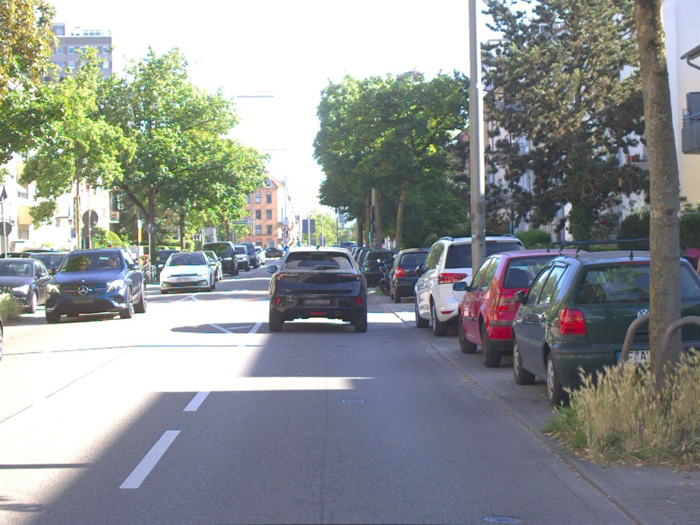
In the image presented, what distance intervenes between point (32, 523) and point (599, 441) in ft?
13.9

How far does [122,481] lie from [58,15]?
19.5 metres

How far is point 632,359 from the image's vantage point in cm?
1324

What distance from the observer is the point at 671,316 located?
10931mm

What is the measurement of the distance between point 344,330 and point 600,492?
60.2ft

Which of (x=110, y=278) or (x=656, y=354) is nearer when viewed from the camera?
(x=656, y=354)

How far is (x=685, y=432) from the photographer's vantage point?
1056cm

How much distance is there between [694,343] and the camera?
36.1 feet

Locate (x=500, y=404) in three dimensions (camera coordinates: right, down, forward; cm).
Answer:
(151, 141, 1506)

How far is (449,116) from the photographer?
48.2m

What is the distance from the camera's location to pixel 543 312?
586 inches

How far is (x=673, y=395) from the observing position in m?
10.9

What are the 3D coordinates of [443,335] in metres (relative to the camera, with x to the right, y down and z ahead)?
(1.63, 1.26, 26.11)

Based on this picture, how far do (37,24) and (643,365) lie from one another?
53.7ft

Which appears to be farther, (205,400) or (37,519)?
(205,400)

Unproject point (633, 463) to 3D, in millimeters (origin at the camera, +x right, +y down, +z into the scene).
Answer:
(1954, 1378, 10347)

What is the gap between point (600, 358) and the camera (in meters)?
13.2

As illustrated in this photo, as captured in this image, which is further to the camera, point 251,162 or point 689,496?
point 251,162

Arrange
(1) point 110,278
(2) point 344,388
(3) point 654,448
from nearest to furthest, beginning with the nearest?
1. (3) point 654,448
2. (2) point 344,388
3. (1) point 110,278

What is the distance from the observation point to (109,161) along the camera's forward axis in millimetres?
52466

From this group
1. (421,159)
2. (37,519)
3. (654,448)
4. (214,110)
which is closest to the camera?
(37,519)

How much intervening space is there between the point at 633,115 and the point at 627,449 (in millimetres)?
36038

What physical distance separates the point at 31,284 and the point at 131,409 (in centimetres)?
2521
